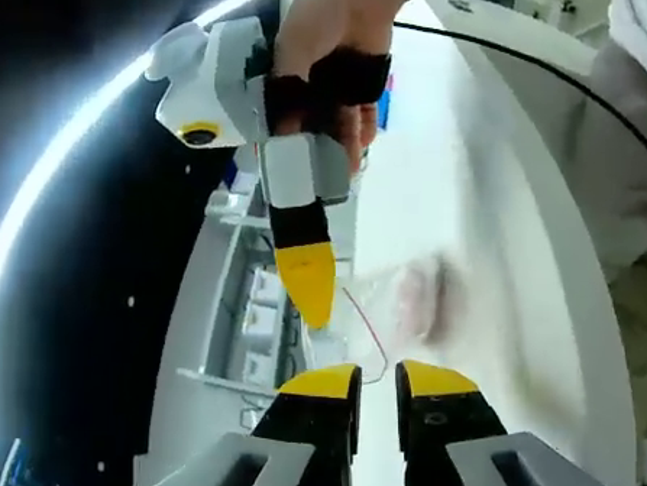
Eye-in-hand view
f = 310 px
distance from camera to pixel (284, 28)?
0.130 metres
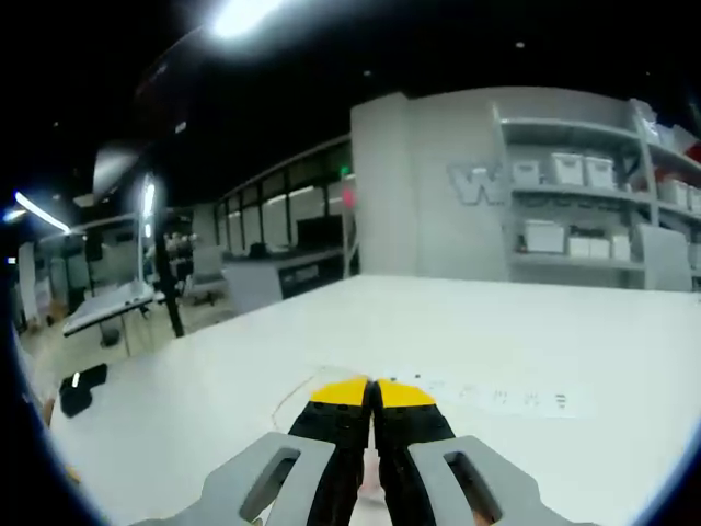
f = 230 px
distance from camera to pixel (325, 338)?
0.437 metres
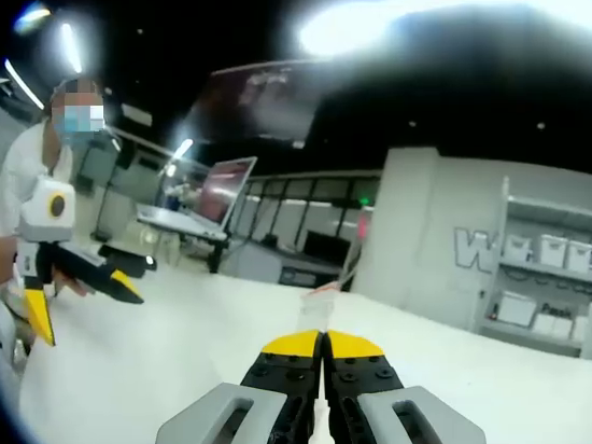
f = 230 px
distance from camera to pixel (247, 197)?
5.746 metres
